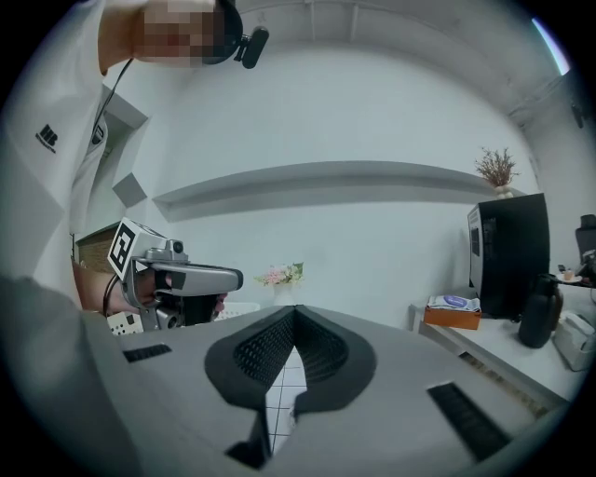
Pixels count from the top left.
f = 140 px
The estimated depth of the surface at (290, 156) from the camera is 0.60 m.
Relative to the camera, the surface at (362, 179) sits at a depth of 0.71 m.
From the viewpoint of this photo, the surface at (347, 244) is 0.71 m away.
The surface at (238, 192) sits 0.80 m from the camera.
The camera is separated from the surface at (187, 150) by 0.70 m.
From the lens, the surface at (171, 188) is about 0.69 m away.
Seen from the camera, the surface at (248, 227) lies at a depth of 0.78 m.
